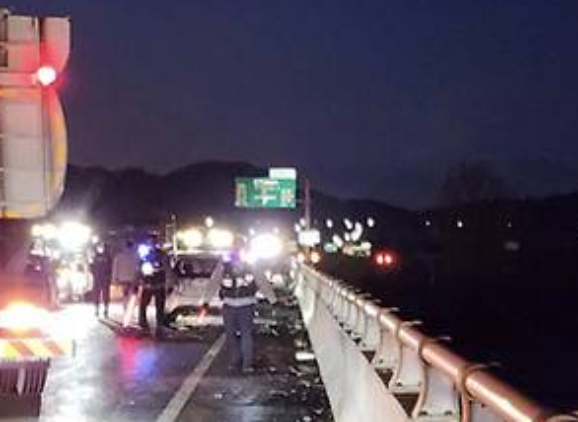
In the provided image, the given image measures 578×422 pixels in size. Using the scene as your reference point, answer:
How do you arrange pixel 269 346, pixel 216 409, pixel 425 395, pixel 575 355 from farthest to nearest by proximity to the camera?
pixel 575 355 → pixel 269 346 → pixel 216 409 → pixel 425 395

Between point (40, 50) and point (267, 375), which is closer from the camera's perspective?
point (40, 50)

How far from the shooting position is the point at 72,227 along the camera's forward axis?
1119 inches

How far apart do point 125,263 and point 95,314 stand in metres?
6.14

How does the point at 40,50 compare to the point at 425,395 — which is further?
the point at 40,50

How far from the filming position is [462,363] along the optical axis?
629 cm

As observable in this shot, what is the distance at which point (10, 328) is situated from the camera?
13419 mm

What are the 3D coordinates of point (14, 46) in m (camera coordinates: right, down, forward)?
(-2.82, -1.69, 13.62)

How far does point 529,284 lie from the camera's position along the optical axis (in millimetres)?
68573

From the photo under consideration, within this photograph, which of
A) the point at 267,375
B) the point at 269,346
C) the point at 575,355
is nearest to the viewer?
the point at 267,375

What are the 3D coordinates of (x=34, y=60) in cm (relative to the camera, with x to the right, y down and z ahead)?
(-261, -154, 1357)

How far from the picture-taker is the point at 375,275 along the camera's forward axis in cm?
7520

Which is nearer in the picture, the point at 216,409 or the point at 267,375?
the point at 216,409

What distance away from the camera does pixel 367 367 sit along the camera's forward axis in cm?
1140

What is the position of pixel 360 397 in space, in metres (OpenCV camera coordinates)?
(0.62, 1.64, 11.60)

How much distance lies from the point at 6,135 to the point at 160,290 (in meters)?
13.6

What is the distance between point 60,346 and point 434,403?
657cm

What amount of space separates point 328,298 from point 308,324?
5.93 meters

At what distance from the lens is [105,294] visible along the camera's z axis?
3248 cm

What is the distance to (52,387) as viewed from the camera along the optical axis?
1712 cm

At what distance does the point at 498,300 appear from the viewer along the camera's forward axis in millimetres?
55130

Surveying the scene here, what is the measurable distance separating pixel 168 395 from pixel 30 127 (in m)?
4.37

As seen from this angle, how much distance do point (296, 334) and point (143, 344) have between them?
581cm
